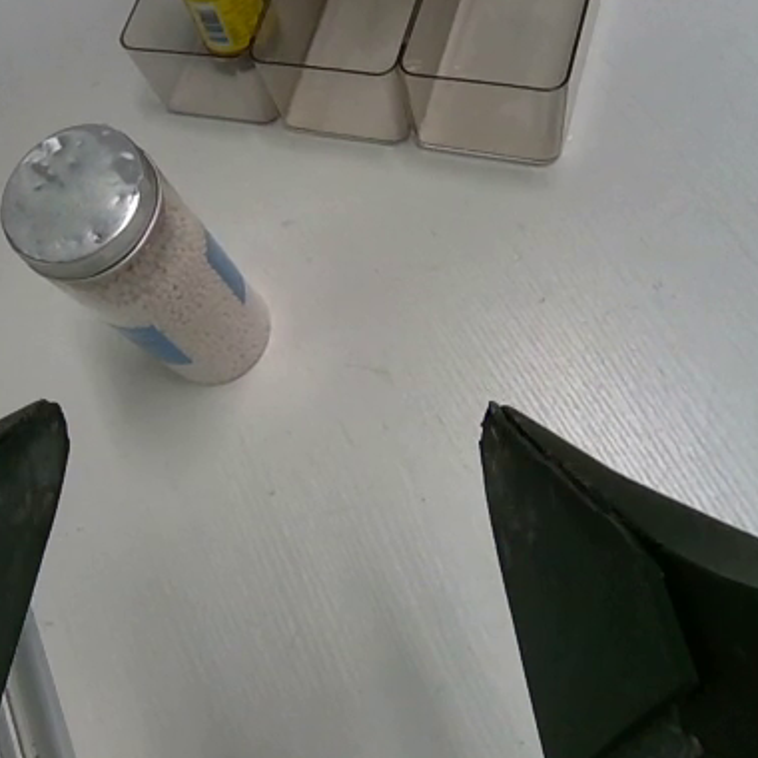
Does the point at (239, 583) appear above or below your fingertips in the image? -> The point at (239, 583) appears below the fingertips in the image.
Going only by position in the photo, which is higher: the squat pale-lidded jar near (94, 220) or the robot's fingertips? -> The squat pale-lidded jar near (94, 220) is higher in the photo.
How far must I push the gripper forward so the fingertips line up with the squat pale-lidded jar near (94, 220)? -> Close to 12.0 cm.
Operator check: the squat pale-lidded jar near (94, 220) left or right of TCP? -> The answer is left.
